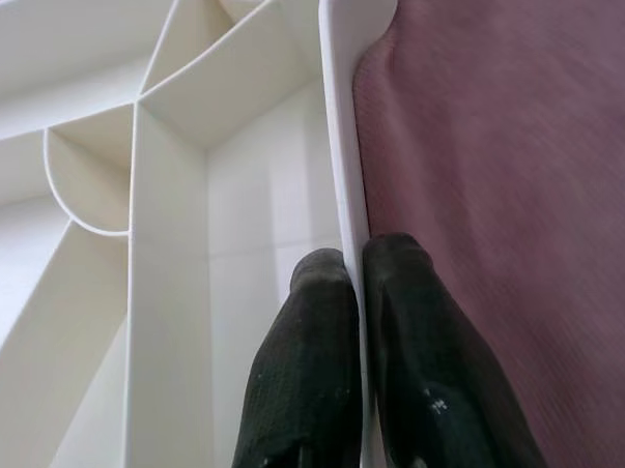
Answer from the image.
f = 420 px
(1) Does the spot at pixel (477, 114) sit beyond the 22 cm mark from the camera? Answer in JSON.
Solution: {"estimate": false}
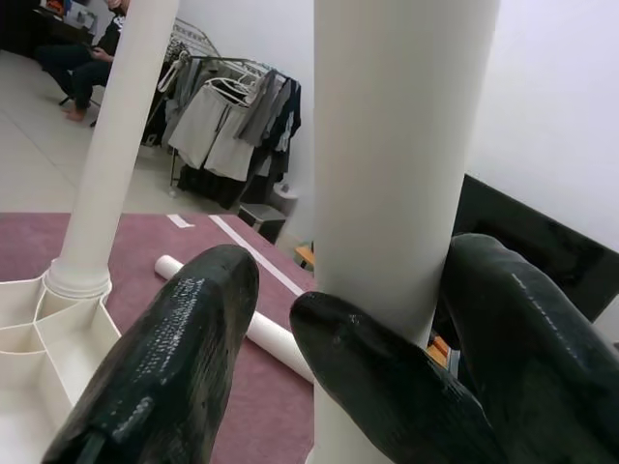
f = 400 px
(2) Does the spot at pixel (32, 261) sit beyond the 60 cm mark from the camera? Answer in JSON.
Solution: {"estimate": false}
